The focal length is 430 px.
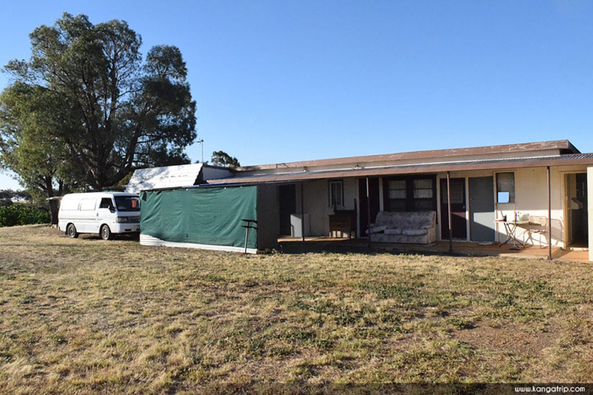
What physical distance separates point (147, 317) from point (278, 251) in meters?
6.49

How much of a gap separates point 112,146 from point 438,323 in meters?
24.3

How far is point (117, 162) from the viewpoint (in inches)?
1041

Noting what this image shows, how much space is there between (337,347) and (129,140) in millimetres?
23608

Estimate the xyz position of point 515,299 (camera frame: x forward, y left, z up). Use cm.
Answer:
(621, -318, -149)

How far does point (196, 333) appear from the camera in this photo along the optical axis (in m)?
4.96

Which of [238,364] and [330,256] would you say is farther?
[330,256]

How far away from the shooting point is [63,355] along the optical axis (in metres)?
4.36

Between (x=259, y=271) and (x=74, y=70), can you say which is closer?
(x=259, y=271)

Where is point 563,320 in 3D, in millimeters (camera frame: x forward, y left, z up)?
(5168, -3230, -1494)

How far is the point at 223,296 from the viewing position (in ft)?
22.2

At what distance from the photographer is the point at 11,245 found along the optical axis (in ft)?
48.8

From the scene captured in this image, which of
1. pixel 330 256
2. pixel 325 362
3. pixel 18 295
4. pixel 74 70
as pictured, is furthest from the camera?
pixel 74 70

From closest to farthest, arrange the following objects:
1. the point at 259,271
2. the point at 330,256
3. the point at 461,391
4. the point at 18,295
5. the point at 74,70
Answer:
the point at 461,391 → the point at 18,295 → the point at 259,271 → the point at 330,256 → the point at 74,70

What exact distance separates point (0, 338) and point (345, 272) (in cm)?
573

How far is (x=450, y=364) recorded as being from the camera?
3.98 metres

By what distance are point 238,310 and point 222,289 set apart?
4.61 feet

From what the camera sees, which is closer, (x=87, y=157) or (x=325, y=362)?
(x=325, y=362)

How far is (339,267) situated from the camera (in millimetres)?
9211

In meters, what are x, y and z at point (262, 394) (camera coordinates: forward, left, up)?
(3.51, 0.28, -1.62)

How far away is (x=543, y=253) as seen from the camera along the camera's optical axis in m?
10.3

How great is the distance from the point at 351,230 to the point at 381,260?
456 cm

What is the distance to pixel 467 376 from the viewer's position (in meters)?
3.73
